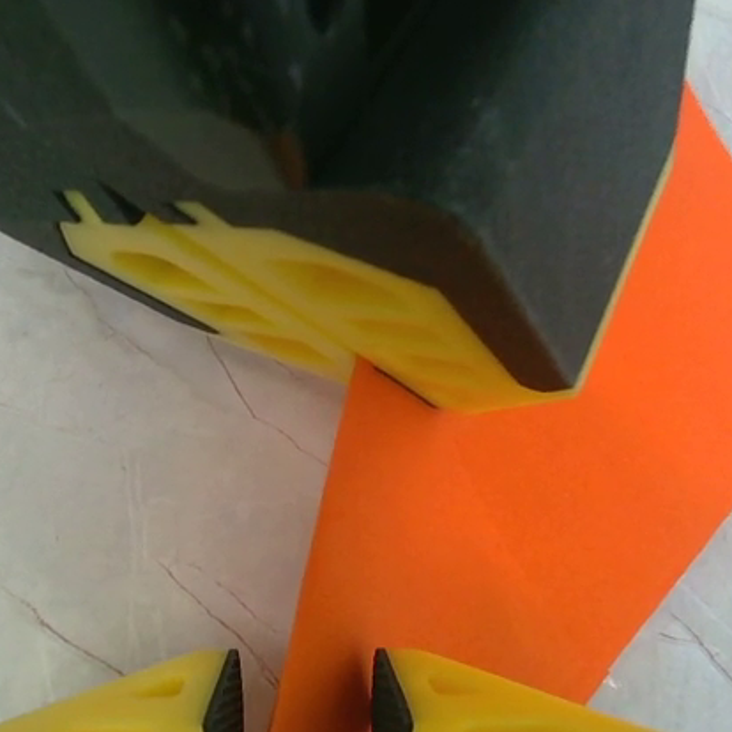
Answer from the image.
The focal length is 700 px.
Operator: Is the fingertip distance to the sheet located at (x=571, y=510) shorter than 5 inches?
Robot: yes
